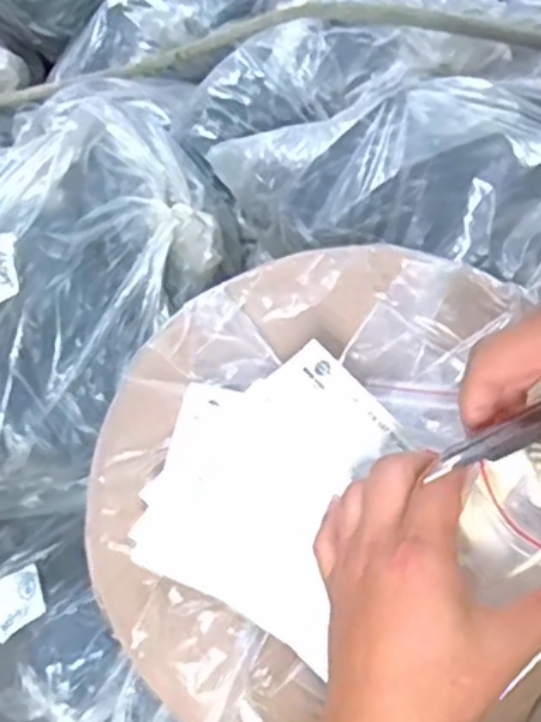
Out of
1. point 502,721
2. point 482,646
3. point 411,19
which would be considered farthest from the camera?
point 411,19

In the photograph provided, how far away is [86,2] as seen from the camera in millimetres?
1369

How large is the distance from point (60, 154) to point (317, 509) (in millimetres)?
579

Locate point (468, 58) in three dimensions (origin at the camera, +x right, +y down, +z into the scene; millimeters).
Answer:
(220, -335, 921)

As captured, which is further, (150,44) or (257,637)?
(150,44)

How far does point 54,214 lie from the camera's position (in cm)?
90.2

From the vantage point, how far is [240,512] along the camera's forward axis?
18.67 inches

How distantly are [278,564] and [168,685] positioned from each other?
8.8 centimetres

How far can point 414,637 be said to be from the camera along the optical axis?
1.080 feet

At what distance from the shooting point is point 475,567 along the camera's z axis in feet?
1.32

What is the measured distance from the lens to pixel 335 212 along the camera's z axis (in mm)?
775

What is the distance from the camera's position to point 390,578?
1.120 ft

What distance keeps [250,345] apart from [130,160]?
1.359 ft

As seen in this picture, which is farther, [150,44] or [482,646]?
[150,44]

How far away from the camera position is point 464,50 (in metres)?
0.92

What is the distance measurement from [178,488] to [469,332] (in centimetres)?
20.6

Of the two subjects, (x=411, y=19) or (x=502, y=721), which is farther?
(x=411, y=19)

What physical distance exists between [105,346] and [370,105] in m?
0.36

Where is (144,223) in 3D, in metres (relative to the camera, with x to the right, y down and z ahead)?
(-0.125, -0.137, 0.855)

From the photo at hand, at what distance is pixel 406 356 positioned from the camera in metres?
0.51

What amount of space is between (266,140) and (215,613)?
524 mm

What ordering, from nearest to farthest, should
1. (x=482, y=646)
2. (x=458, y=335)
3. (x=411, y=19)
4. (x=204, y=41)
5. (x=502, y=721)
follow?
(x=482, y=646)
(x=502, y=721)
(x=458, y=335)
(x=411, y=19)
(x=204, y=41)

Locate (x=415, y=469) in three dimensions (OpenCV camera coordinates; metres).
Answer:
(0.069, 0.051, 0.385)
